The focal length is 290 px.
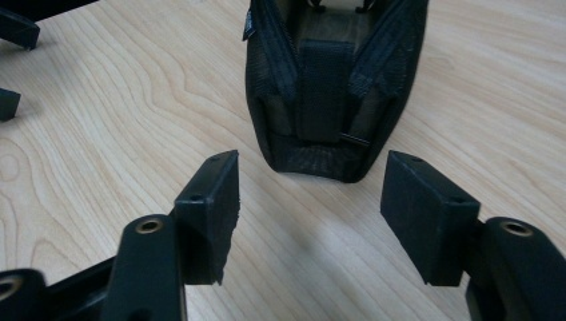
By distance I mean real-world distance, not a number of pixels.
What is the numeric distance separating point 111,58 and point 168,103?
0.292ft

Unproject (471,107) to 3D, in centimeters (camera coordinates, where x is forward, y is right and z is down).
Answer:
(19.4, 12.7, -3.5)

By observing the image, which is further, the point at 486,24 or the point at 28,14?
the point at 28,14

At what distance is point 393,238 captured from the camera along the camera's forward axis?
14.3 cm

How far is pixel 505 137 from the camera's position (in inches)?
7.01

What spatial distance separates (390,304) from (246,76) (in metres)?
0.121

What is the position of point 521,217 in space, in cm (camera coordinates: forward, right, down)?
(14.7, 12.2, 2.9)

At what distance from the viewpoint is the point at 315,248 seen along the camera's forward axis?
0.142 metres

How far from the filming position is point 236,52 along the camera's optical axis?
9.57 inches

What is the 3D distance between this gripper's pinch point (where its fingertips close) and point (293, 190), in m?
0.051

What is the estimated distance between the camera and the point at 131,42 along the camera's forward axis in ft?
0.855

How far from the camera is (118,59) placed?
246mm

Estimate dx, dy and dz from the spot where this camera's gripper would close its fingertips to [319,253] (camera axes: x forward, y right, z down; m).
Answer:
(0.028, 0.009, 0.039)

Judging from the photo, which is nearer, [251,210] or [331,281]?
[331,281]

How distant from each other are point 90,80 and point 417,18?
0.236 m

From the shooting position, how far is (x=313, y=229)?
14.8cm

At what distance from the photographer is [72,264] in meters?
0.142

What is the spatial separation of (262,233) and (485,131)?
6.00 inches

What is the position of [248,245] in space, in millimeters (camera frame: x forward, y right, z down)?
(145, -17, 42)

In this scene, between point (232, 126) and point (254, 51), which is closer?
point (254, 51)

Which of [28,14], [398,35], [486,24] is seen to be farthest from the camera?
[28,14]

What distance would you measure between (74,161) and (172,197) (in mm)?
75

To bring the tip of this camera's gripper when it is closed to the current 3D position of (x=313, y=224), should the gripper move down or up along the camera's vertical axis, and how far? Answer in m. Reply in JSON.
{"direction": "down", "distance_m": 0.026}

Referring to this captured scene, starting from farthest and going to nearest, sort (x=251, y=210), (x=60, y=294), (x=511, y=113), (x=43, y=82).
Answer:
(x=43, y=82), (x=511, y=113), (x=251, y=210), (x=60, y=294)

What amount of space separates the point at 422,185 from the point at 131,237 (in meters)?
0.073

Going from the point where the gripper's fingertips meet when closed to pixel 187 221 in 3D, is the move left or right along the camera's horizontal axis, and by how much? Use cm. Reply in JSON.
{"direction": "left", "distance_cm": 3.2}

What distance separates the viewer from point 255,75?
133 mm
